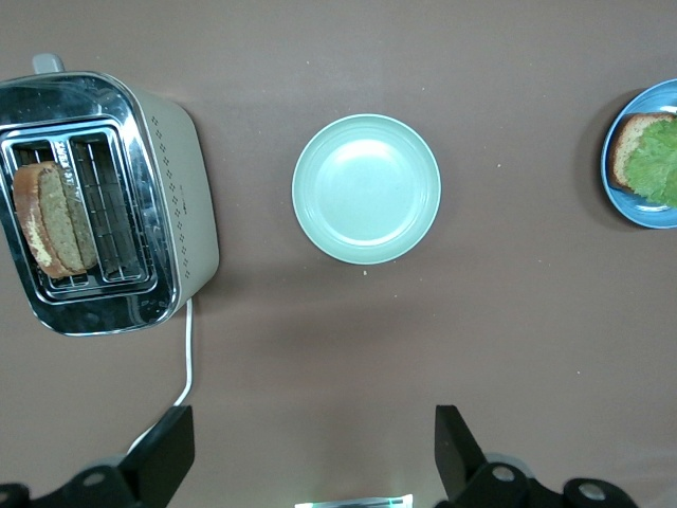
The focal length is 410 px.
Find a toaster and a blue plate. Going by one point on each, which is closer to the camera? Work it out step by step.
Toaster: pixel (123, 143), depth: about 37.3 cm
Blue plate: pixel (365, 185), depth: about 56.2 cm
Compare the depths: 37.3 < 56.2
Closer: toaster
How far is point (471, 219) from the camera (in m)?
0.585
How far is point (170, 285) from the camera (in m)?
0.408
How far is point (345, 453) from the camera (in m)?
0.660
